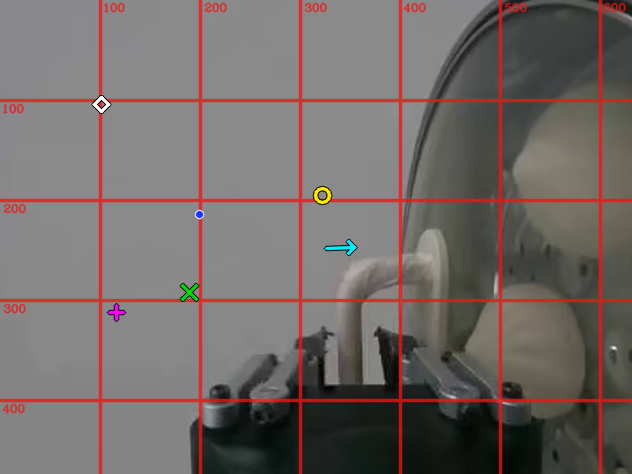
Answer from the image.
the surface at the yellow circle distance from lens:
52cm
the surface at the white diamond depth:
52cm
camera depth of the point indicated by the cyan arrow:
51cm
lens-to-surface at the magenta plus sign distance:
49cm
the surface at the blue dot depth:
51cm
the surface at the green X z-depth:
50cm
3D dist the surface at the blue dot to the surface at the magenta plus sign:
14cm
